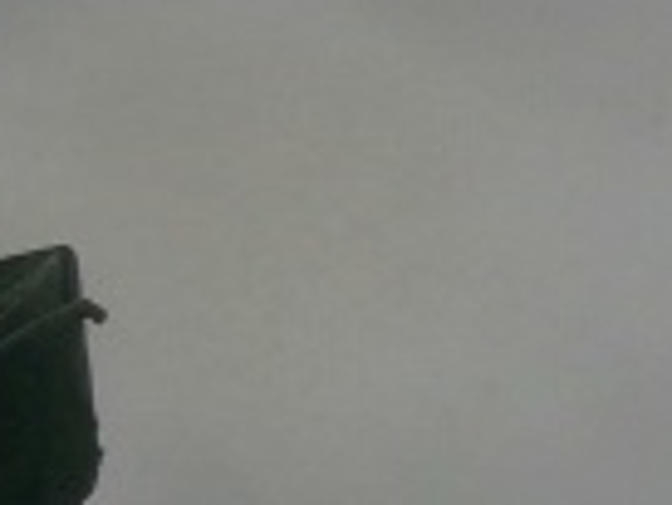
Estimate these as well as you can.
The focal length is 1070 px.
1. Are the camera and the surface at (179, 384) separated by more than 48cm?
no
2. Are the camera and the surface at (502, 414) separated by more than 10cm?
yes
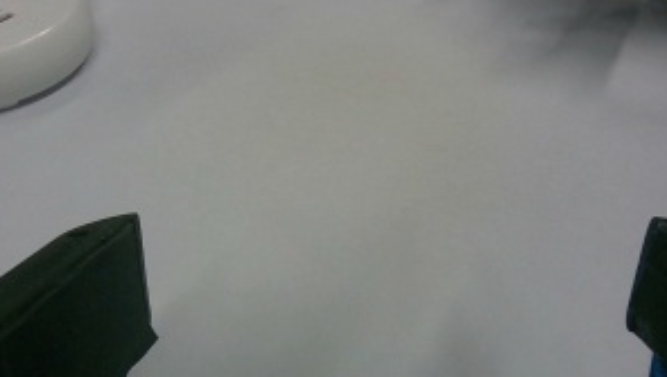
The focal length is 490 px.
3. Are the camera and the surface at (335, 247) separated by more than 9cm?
yes
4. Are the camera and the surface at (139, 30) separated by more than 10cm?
yes
